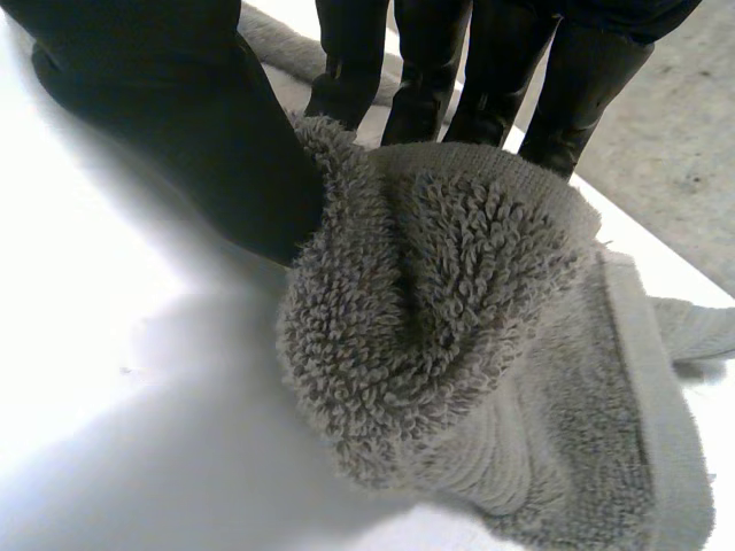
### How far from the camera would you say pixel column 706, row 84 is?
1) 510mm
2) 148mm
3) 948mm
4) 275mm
1)

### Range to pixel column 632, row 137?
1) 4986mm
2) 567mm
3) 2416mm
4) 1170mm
2)

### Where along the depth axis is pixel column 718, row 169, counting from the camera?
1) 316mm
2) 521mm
2)

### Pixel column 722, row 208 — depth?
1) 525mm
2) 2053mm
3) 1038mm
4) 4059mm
1)

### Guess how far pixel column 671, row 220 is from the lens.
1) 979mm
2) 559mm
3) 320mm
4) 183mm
2)

